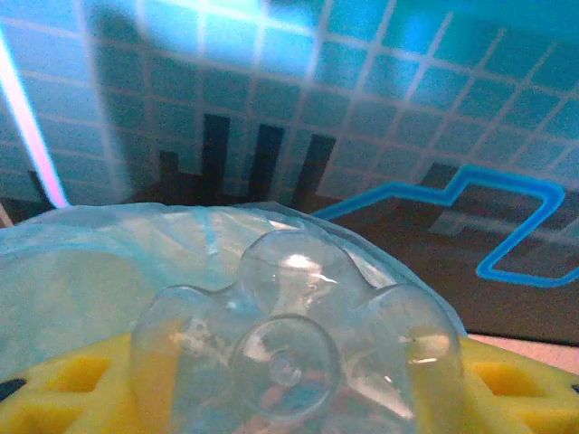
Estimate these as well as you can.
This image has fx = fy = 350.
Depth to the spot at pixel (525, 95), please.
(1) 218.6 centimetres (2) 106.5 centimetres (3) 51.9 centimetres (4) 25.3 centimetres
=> 4
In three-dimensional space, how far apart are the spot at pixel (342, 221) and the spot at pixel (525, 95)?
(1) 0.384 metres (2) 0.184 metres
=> 2
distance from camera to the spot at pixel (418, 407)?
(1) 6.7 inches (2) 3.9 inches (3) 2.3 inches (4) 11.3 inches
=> 3
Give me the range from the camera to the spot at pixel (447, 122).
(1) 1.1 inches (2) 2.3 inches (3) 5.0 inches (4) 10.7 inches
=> 4
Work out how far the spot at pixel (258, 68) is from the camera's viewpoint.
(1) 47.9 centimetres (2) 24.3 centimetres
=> 2
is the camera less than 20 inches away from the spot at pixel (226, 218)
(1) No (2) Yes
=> 2
